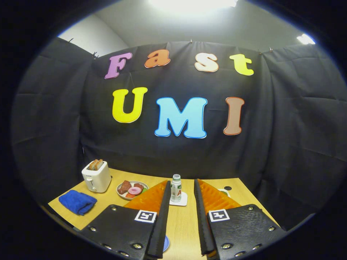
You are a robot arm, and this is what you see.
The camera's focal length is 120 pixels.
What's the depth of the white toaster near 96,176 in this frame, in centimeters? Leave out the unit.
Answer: 50.2
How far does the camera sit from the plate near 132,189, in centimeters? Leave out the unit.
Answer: 58.7
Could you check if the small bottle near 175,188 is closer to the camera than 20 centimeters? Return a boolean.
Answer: false
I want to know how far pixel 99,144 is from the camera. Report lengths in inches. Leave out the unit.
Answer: 34.8
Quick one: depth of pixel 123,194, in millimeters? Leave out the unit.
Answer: 544
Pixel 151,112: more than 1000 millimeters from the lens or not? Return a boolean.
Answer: false
